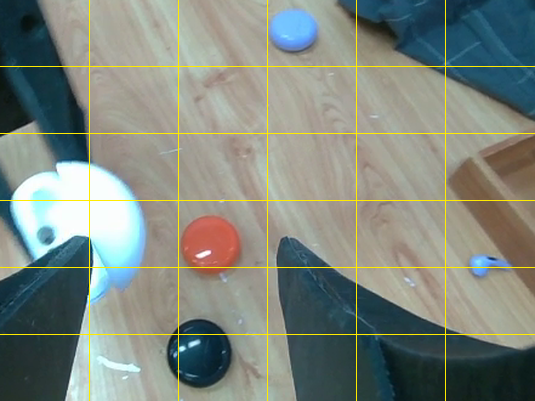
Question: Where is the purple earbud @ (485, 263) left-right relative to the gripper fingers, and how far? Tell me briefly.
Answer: For the purple earbud @ (485, 263): 23.4 cm right.

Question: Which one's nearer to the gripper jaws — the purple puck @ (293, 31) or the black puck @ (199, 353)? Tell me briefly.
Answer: closer: the black puck

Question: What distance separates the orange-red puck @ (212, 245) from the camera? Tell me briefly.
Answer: Maybe 38.4 cm.

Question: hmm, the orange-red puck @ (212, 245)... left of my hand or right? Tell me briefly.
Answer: Pretty sure it's right.

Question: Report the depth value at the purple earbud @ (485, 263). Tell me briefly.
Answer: Close to 37.8 cm.

